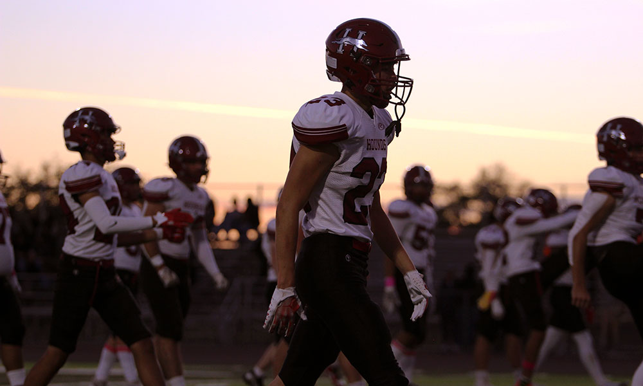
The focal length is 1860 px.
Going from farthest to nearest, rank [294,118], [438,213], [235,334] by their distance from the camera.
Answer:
[438,213]
[235,334]
[294,118]

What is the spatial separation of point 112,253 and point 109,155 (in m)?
0.69

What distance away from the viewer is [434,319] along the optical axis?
35906 mm

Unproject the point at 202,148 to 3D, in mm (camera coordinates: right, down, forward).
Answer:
(-979, -363, 15344)

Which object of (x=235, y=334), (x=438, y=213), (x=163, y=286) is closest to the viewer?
(x=163, y=286)

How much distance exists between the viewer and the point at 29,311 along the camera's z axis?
34719mm

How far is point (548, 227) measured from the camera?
18016mm

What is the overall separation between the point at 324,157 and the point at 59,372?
46.3ft

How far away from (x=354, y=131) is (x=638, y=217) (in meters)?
5.31

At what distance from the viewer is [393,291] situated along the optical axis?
54.5 feet

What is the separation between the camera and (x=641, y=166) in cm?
1348

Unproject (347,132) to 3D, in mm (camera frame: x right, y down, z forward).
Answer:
(110, -256, 7832)

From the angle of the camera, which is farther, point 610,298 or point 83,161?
point 610,298

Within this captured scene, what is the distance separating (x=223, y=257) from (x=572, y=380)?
1920cm

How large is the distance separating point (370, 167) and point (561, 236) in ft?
43.4

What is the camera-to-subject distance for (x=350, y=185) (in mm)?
8109

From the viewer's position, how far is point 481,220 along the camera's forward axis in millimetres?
44344

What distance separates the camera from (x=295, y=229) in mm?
7766

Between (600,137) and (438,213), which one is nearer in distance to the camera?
(600,137)

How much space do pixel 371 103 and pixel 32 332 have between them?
27.4m

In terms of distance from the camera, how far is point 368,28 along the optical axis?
8406mm

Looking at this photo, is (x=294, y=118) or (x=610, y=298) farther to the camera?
(x=610, y=298)

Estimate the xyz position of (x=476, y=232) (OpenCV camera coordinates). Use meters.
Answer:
(3.70, 0.94, 44.31)
